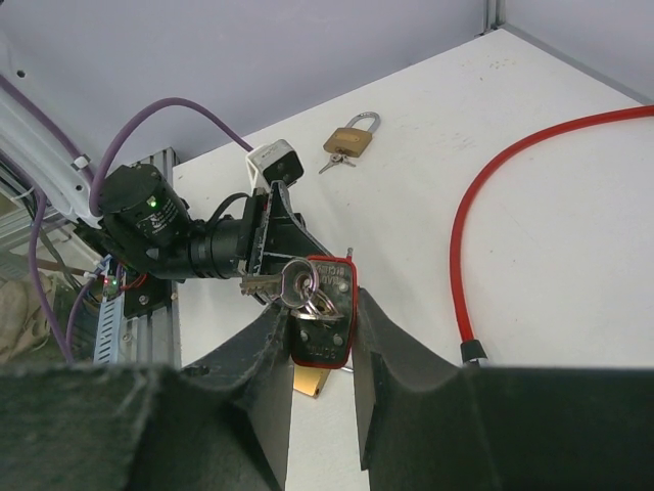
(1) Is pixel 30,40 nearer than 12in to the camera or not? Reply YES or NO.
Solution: NO
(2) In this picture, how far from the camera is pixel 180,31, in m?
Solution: Looks like 0.690m.
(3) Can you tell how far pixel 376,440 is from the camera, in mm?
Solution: Pixel 376,440 sits about 78mm away.
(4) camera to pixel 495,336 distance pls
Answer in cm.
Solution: Somewhere near 40.3cm.
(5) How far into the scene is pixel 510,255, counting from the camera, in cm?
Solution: That's 45.6cm.
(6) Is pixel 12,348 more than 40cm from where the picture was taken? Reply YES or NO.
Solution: YES
